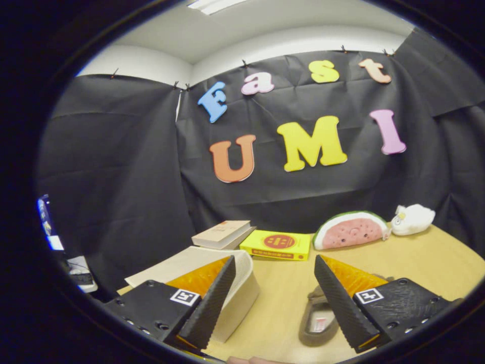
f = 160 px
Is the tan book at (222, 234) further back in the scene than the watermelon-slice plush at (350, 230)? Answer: yes
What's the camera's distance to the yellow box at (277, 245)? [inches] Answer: I'd say 22.2 in.
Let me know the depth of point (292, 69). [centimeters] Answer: Around 85.7 cm.
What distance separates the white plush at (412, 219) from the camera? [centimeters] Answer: Around 33.1 cm.
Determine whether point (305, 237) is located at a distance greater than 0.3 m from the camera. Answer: yes
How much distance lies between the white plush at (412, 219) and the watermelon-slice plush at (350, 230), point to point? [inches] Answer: That's roughly 10.7 in.
